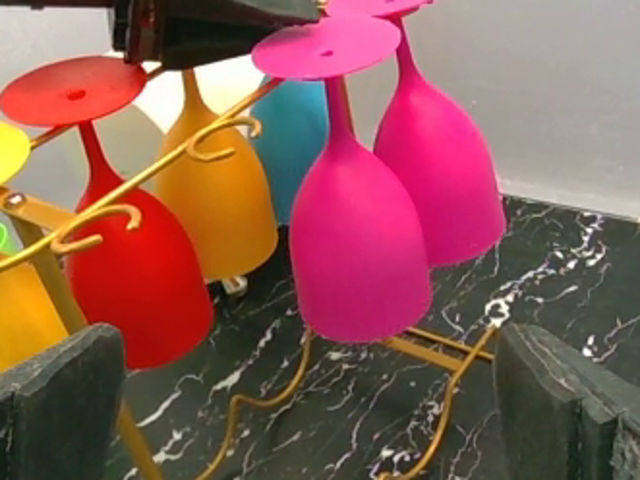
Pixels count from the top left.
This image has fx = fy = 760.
Question: Please report how much more distance separates the camera from point (343, 91) than from point (505, 388). Answer in millimeters. Roughly is fine.
Answer: 238 millimetres

Question: Which is closer to the camera if you compare point (113, 182) and point (103, 397)?
Answer: point (103, 397)

Question: Which is farther from the spot the photo was taken from, point (414, 49) or point (263, 341)?
Answer: point (414, 49)

